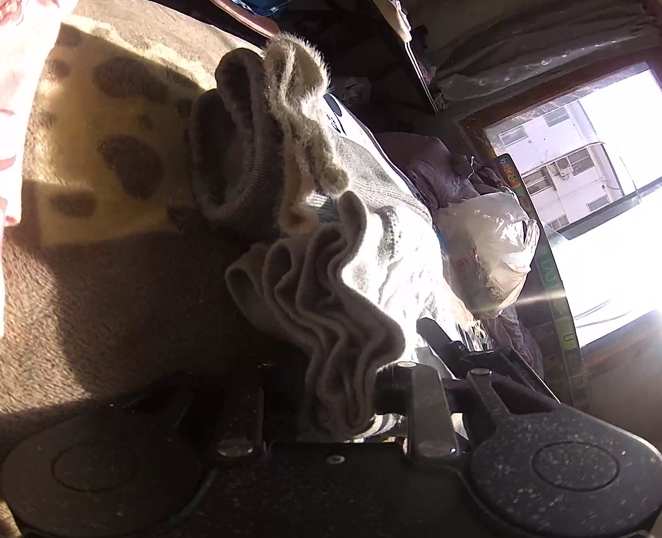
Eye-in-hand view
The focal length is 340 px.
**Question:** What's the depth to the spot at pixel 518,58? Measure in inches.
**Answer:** 46.4 in

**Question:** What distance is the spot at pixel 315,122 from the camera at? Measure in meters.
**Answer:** 0.096 m

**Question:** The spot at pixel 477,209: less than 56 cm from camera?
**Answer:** No

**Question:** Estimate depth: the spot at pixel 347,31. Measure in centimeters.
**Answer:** 146.9 cm

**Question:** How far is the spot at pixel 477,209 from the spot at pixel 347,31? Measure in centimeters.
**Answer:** 122.5 cm

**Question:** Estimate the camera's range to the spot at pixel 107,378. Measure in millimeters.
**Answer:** 80 mm

